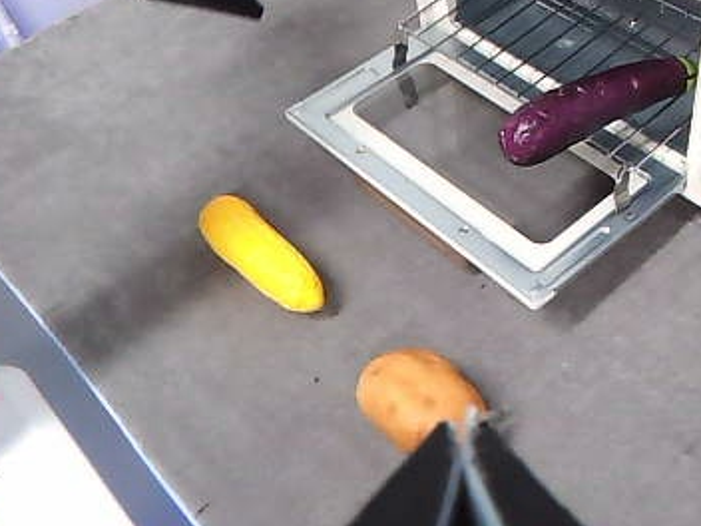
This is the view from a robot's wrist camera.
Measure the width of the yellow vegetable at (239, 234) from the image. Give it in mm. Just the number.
38
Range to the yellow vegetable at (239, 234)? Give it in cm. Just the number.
67.7
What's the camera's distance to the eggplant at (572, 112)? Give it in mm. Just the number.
606
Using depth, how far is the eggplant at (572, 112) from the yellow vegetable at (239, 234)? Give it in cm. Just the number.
26.5
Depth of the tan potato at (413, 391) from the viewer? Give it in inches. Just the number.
22.0
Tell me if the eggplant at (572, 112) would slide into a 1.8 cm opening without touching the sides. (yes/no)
No
